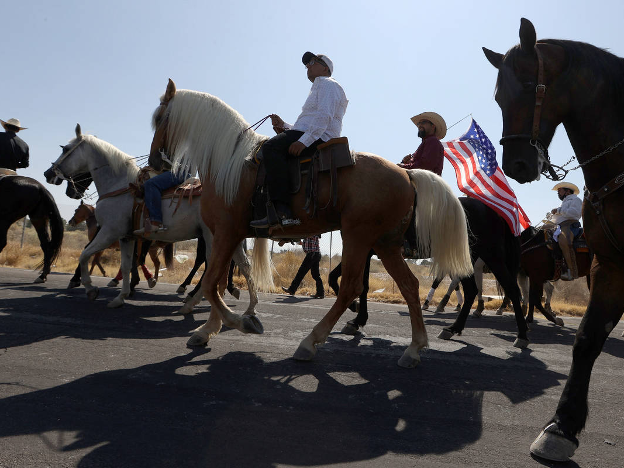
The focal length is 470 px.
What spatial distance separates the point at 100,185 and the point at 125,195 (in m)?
0.62

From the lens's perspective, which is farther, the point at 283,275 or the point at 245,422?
the point at 283,275

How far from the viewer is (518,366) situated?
16.0ft

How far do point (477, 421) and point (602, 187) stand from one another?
1682mm

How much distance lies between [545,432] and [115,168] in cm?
733

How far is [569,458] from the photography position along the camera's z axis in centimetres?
260

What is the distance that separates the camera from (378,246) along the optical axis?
5168 mm

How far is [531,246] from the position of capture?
388 inches

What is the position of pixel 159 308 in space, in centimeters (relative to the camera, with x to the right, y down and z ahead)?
(-245, 119, 750)

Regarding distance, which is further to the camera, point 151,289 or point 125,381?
point 151,289

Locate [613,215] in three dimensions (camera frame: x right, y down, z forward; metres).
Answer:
(1.72, -0.11, 2.68)

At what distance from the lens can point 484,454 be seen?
8.57 ft

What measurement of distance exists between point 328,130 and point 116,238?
4.40m

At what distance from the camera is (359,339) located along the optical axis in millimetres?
5855

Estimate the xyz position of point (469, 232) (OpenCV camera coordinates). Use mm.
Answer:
(2270, -22, 6771)

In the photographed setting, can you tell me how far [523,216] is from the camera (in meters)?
9.92

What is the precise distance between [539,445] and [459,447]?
43 cm

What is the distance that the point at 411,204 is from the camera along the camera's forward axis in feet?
16.0

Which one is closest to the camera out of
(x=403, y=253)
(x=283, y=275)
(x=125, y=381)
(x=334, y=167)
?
(x=125, y=381)

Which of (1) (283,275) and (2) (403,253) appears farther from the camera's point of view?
(1) (283,275)

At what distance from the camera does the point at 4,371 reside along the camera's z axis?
359 cm

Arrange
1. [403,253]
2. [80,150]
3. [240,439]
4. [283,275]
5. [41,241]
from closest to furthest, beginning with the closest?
[240,439], [403,253], [80,150], [41,241], [283,275]

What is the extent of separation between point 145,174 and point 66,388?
495 centimetres
